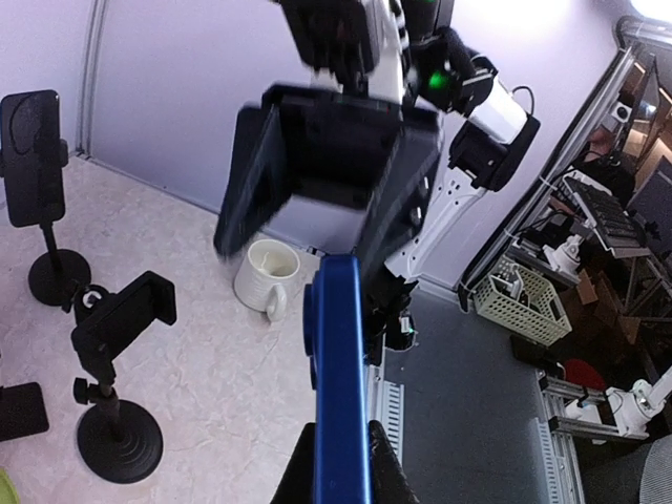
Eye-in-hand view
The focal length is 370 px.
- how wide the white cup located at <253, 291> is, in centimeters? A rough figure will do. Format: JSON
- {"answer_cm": 9}
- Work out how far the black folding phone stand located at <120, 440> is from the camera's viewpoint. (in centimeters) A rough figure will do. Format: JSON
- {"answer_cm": 35}
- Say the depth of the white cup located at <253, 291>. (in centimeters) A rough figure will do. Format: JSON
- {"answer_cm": 59}
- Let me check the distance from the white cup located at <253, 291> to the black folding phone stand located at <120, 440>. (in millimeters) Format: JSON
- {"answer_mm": 315}
